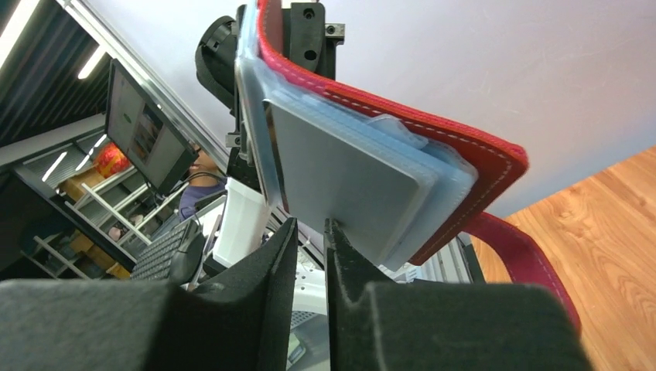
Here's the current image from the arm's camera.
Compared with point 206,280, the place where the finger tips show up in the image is higher.
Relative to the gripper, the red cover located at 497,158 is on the right.
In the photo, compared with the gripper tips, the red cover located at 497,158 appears higher.
